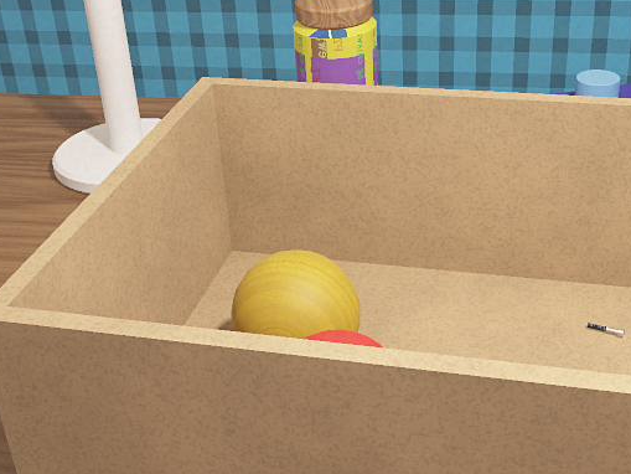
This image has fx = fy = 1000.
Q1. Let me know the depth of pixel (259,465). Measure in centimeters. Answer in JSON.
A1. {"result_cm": 40.3}

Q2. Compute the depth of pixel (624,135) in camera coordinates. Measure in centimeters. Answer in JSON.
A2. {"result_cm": 55.5}

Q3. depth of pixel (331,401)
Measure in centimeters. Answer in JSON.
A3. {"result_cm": 37.6}

